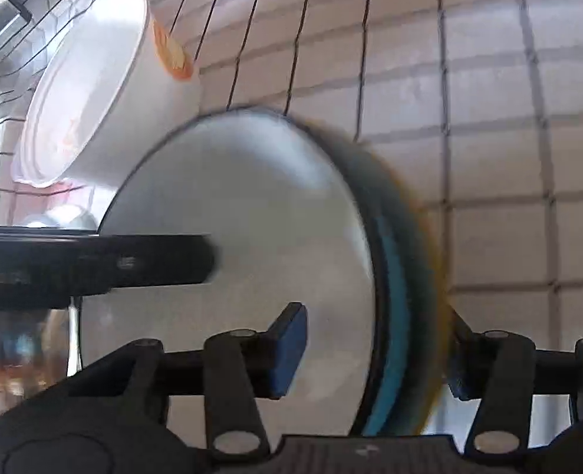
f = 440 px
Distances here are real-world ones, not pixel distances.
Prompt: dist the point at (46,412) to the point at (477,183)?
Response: ~18.4 centimetres

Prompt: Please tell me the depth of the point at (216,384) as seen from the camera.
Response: ~7.6 centimetres

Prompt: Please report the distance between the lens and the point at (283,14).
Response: ~28.4 centimetres

